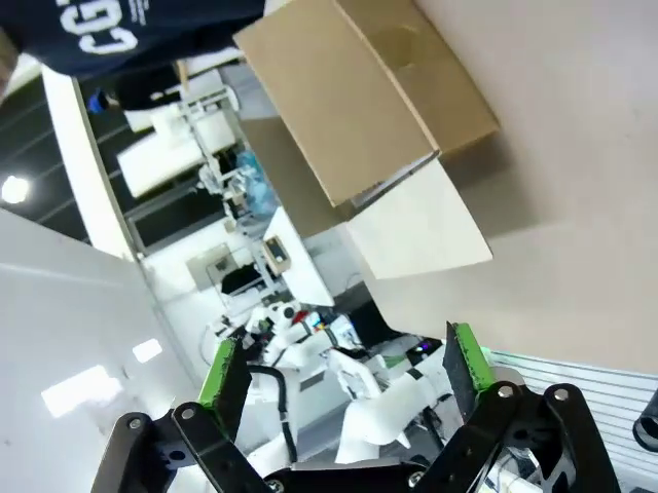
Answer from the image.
Between point (557,401) and the box at (370,91), what's the distance? A rough figure will do. Answer: approx. 0.4 m
Give the depth of the box at (370,91) relative to the camera. A rough figure will do. Answer: approx. 0.4 m
What's the straight distance from point (229,178) over to point (128,261)? A rough figure will do. Answer: approx. 1.8 m
Could you estimate how far point (45,110) is from the camera? A rough figure will do. Answer: approx. 4.0 m
